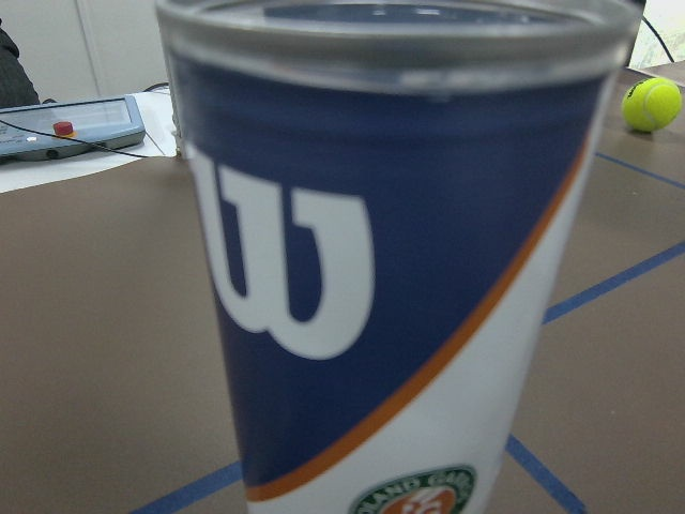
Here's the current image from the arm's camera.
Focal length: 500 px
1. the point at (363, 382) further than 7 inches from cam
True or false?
false
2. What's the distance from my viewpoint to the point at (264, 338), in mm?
87
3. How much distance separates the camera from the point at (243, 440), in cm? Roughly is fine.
12
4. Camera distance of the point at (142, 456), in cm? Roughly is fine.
25
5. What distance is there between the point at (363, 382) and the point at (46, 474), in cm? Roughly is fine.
23
